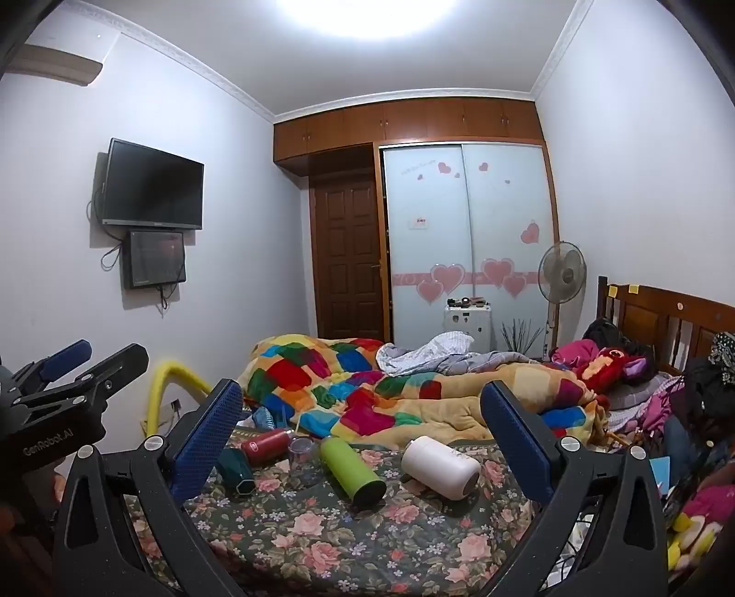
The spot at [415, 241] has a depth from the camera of 229 cm.
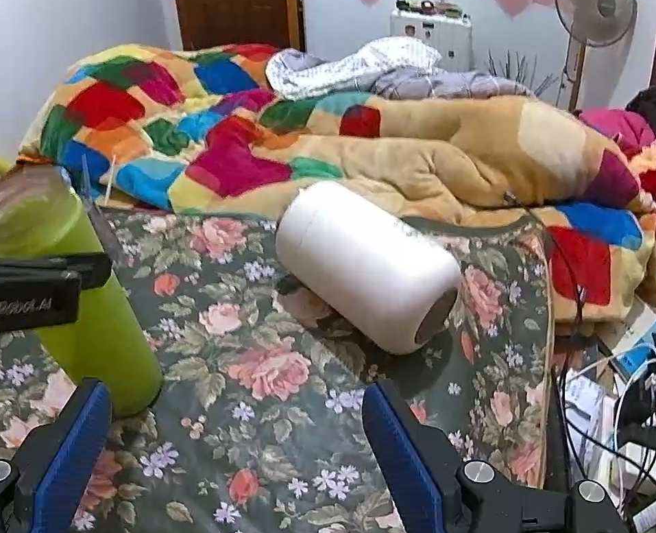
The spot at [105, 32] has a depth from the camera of 183 cm.
